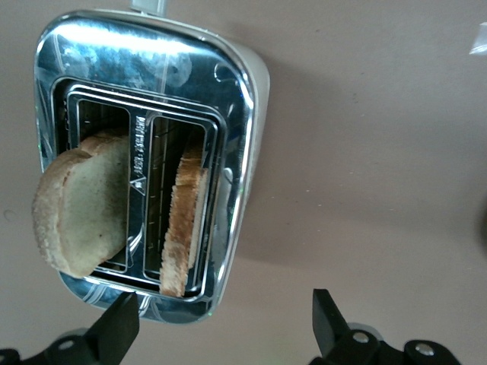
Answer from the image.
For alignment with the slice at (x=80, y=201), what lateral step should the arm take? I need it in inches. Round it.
left: 4 inches

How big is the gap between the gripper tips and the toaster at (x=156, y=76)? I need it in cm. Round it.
14 centimeters

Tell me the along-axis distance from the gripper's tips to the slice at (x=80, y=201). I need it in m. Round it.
0.04 meters

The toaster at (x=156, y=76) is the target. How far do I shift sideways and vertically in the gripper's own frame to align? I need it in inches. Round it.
left: 2 inches, up: 5 inches

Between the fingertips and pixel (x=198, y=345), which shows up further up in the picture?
the fingertips

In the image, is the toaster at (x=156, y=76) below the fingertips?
no

